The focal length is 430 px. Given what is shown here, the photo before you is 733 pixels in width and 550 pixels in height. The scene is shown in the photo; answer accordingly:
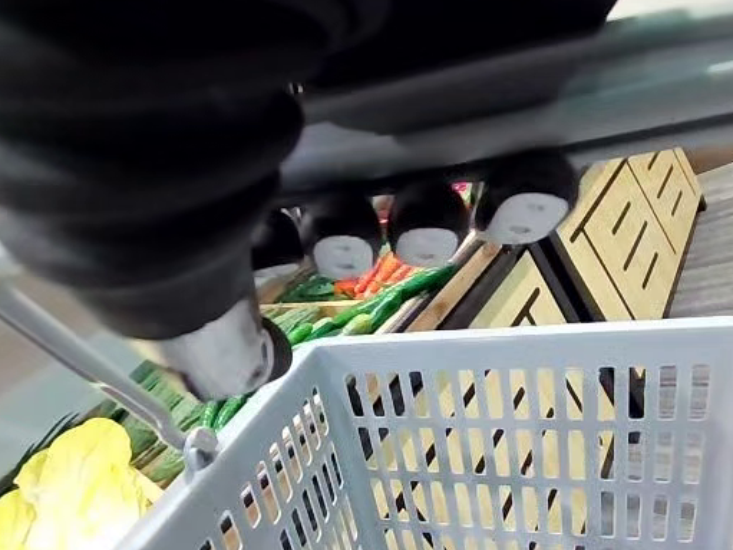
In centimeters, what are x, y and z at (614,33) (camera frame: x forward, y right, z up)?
(7.3, 4.1, 4.0)

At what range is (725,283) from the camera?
131.9cm

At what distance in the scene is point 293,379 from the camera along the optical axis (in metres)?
0.29

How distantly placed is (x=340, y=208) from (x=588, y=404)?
0.23 meters

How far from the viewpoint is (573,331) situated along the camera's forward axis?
0.26 metres

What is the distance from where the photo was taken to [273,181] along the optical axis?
66 mm

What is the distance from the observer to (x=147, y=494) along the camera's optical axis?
0.46 metres

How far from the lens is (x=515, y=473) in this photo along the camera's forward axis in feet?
0.95

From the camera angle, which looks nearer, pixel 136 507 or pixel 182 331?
pixel 182 331

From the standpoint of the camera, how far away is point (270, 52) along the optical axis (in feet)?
0.16

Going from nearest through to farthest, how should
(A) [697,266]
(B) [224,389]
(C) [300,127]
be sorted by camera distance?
(C) [300,127]
(B) [224,389]
(A) [697,266]

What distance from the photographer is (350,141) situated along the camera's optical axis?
0.09m

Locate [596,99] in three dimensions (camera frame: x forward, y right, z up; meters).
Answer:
(0.077, 0.039, 0.030)

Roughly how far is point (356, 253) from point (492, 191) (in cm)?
3.3

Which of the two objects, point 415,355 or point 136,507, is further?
point 136,507

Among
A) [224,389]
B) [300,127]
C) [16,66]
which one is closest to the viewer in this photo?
[16,66]

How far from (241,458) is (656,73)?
0.25m

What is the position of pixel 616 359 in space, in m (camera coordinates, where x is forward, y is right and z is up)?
(0.253, 0.140, -0.048)

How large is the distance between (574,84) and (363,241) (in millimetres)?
49

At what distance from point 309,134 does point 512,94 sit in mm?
38

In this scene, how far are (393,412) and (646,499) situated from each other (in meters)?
0.16

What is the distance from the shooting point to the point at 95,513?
1.479 ft

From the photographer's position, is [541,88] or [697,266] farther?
[697,266]
